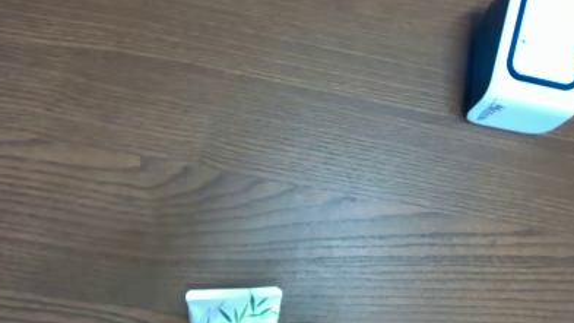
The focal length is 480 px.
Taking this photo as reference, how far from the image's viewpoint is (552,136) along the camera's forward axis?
1.500 feet

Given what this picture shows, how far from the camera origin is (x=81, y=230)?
0.395 m

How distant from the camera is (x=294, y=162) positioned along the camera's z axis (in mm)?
425

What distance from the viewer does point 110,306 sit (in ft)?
1.264

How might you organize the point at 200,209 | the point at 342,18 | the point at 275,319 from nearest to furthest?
1. the point at 275,319
2. the point at 200,209
3. the point at 342,18

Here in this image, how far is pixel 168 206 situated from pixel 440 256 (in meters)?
0.244

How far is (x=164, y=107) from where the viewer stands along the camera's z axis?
1.390ft

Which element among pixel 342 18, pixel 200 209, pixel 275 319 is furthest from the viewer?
pixel 342 18

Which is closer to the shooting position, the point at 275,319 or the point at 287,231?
the point at 275,319

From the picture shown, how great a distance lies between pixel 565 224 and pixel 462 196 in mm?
112

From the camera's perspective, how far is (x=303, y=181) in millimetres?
422

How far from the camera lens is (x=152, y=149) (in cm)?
41.5

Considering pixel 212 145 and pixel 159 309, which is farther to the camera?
pixel 212 145

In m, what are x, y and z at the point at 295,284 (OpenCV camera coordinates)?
(0.008, 0.106, 0.403)

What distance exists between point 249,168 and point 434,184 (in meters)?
0.172

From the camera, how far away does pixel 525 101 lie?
0.397 m

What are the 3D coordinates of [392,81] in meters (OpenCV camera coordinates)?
(0.101, -0.076, 0.451)

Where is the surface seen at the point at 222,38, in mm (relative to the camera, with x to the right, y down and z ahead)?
(-57, -110, 442)

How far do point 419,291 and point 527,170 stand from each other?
6.44 inches

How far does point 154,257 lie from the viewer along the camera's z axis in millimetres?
396

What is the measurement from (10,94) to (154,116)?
0.114m

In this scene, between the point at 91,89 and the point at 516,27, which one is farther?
the point at 91,89

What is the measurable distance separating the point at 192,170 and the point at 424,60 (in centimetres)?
24.3
